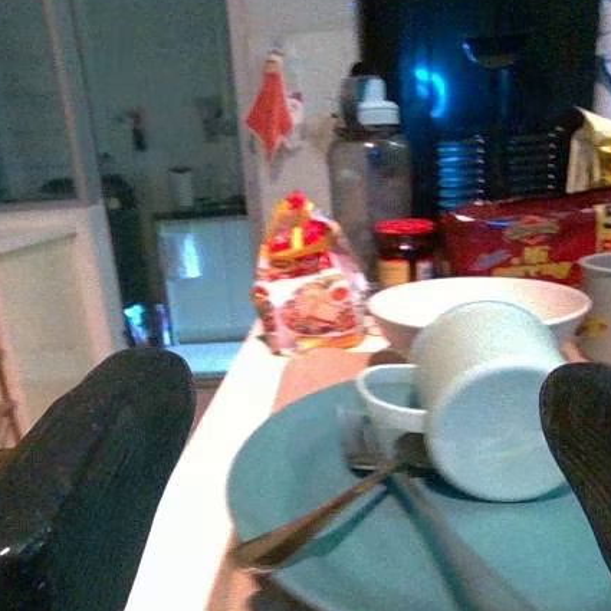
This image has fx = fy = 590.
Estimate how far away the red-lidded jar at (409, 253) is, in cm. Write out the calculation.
Real span ≈ 5.5 cm
Edges: (378, 253), (434, 253)
Span in the image = 434 - 378 = 56 px
Depth = focal length * real span / span in the image = 590 * 5.5 / 56 = 57.9 cm
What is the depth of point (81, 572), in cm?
6.4
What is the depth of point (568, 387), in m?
0.094
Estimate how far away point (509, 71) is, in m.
0.679
